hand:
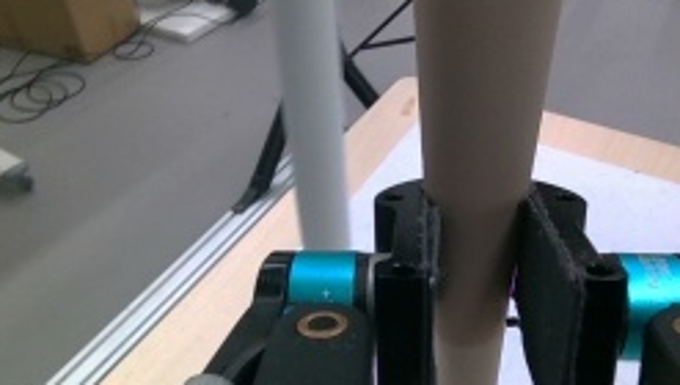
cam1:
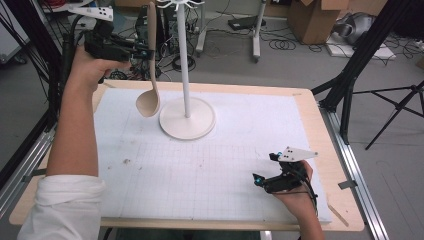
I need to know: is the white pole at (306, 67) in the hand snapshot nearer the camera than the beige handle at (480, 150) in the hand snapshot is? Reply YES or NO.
NO.
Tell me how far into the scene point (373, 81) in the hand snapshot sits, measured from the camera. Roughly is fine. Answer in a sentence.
That's 2.0 m.
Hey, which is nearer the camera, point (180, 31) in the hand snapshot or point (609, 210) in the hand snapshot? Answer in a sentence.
Point (609, 210) in the hand snapshot is the nearer one.
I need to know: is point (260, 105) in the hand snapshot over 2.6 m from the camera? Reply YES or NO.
NO.
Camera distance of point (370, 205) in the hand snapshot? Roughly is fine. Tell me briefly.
0.6 m.
